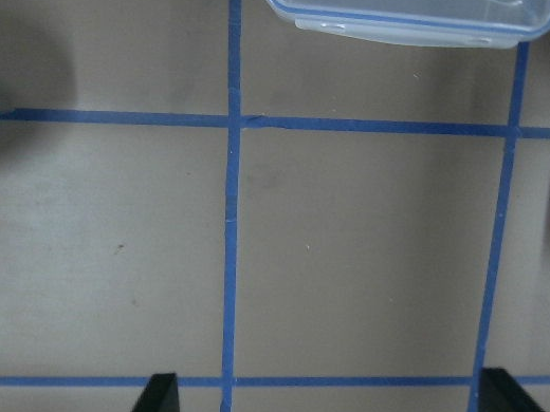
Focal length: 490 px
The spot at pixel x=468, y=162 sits 16.6 in from the camera.
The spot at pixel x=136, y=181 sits 16.4 in from the camera.
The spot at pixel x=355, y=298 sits 17.6 in from the camera.
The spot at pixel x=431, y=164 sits 16.6 in from the camera.
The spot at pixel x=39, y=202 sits 16.4 in from the camera.
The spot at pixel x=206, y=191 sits 16.5 in from the camera.
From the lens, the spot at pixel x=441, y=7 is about 15.6 in away.
